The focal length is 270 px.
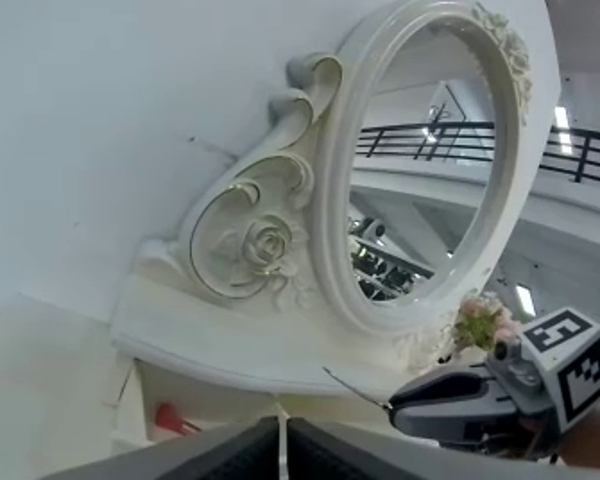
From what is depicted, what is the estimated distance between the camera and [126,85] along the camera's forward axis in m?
0.248

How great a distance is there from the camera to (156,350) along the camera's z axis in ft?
0.548

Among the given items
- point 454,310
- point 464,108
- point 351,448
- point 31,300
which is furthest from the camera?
point 464,108

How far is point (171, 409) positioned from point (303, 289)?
0.230 metres

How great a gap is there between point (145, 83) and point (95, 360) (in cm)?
30.5

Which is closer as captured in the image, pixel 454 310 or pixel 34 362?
pixel 34 362

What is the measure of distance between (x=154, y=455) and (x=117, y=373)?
17.1cm

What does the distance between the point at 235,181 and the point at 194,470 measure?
0.894 ft

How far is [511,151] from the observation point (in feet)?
1.860

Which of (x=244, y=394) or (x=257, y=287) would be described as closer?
(x=244, y=394)

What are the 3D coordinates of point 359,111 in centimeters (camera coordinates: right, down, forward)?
(7.4, -16.1, 32.7)

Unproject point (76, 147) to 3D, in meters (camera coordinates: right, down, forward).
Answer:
(-0.236, -0.108, 0.235)

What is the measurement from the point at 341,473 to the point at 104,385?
22.5 cm

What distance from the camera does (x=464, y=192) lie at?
310.8 cm

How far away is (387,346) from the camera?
0.508 m

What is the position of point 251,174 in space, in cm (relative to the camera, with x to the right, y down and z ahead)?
(-5.3, -7.4, 30.0)

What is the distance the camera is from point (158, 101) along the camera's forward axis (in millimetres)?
269

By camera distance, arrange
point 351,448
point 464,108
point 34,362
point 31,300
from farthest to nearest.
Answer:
point 464,108, point 31,300, point 34,362, point 351,448

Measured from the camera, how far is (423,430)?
0.185 m

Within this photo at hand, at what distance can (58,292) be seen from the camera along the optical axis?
0.810 feet

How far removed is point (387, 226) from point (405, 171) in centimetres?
95.8

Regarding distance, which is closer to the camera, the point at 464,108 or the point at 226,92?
the point at 226,92

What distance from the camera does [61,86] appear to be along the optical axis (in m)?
0.213
